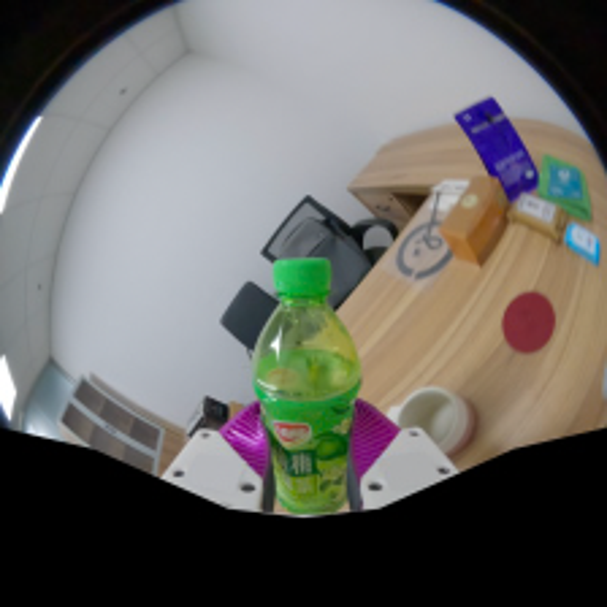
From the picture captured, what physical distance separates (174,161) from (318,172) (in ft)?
3.170

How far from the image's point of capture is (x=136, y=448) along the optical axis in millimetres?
1518

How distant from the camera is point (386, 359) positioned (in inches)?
15.07

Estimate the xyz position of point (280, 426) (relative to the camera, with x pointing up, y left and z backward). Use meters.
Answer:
(-0.055, 0.011, -0.094)

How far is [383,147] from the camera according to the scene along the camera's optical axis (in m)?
1.062

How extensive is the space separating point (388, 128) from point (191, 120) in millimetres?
1238

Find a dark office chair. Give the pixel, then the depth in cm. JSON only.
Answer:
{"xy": [310, 237], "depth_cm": 109.1}

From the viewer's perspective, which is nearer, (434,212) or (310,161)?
(434,212)

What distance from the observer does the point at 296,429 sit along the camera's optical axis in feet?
0.302

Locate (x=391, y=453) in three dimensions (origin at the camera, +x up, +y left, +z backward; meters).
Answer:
(-0.060, -0.034, -0.074)

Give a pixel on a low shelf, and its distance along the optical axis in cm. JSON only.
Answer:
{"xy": [123, 418], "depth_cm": 163.7}

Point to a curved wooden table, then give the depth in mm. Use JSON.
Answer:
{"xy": [448, 312], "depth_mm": 321}

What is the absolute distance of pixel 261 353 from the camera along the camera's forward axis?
3.83 inches

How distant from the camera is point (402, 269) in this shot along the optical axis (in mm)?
470

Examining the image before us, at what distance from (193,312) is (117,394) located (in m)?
1.502

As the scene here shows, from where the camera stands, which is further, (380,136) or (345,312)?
(380,136)

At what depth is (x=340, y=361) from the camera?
0.093 meters

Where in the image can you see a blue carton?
(491, 131)

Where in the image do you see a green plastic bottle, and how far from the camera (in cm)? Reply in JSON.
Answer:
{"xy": [302, 386], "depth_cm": 8.9}

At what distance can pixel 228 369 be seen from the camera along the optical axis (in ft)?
6.120

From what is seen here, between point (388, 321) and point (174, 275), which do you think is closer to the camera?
point (388, 321)

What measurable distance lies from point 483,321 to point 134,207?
1.863 metres

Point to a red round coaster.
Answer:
(529, 318)
